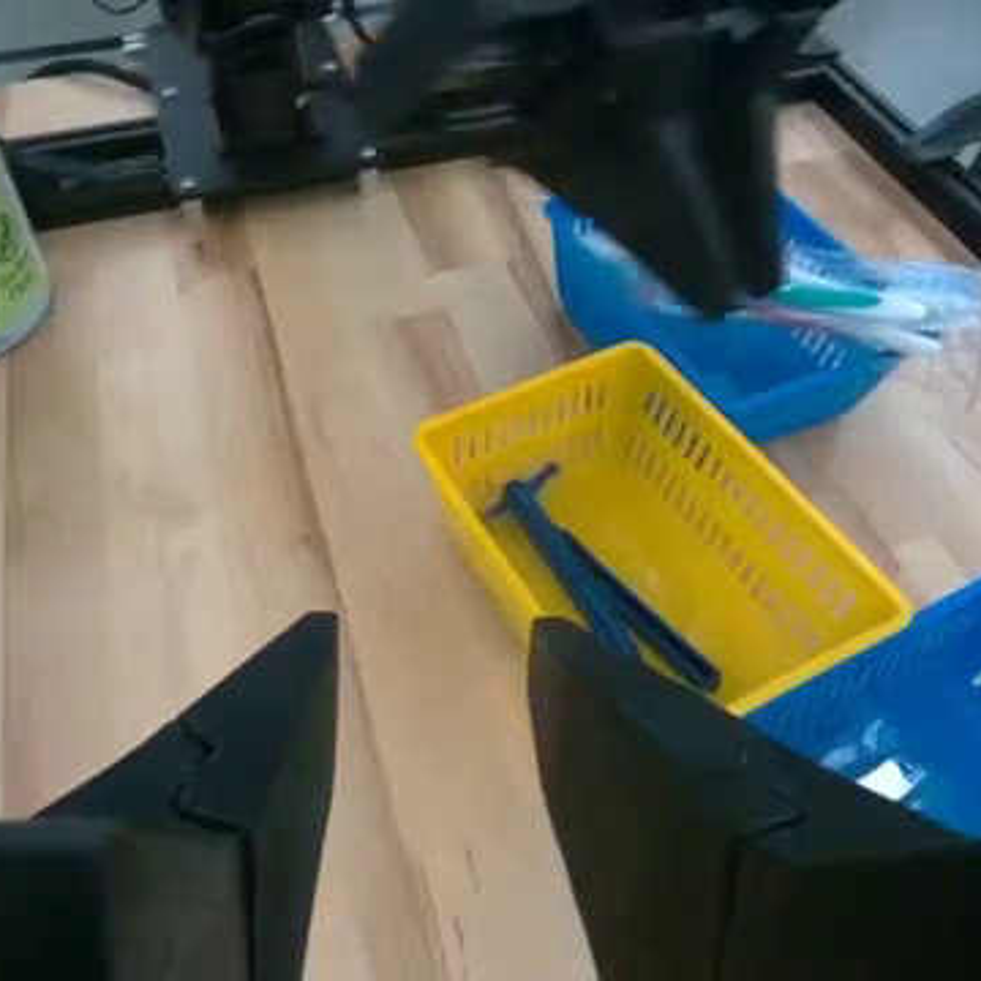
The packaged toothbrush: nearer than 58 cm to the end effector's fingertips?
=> yes
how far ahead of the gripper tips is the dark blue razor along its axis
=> 21.9 cm
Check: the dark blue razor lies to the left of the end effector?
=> no
